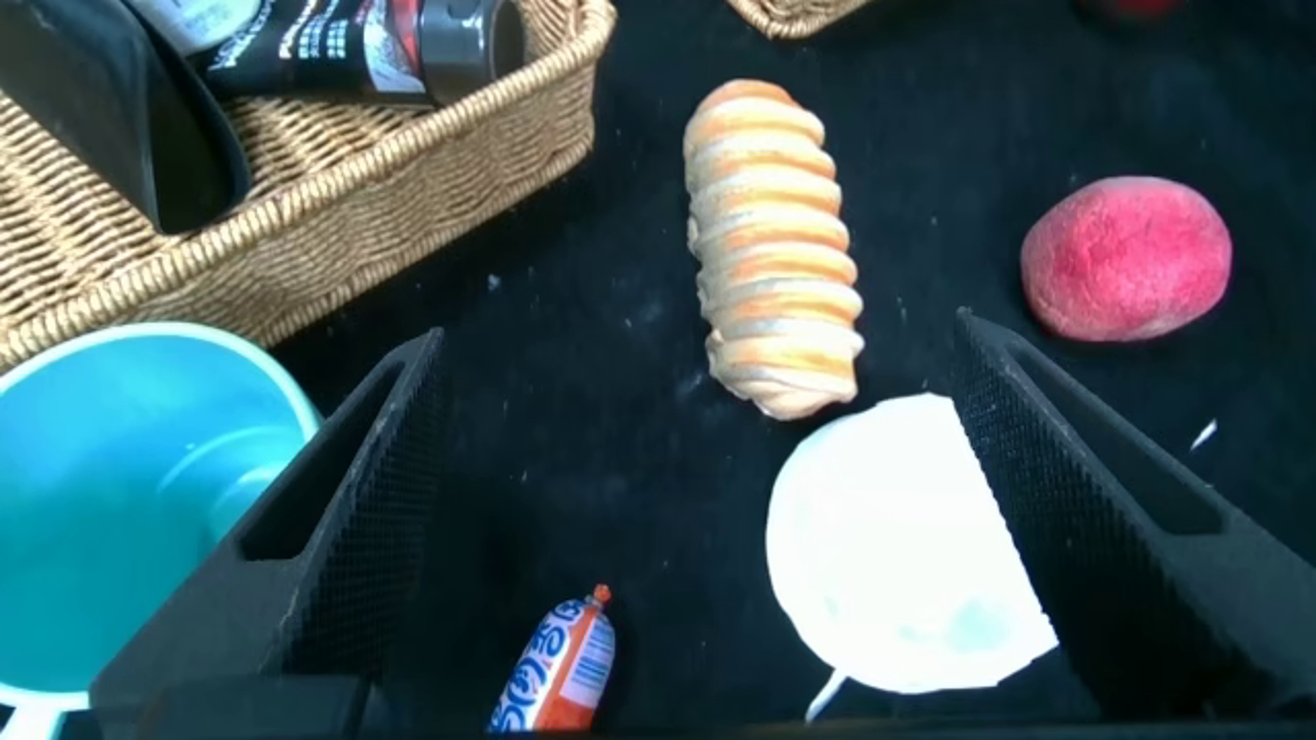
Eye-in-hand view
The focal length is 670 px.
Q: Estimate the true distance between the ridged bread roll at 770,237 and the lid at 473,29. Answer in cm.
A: 13.4 cm
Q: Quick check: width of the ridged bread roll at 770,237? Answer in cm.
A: 5.8 cm
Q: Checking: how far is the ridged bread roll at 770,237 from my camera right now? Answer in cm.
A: 24.7 cm
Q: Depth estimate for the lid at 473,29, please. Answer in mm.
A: 244 mm
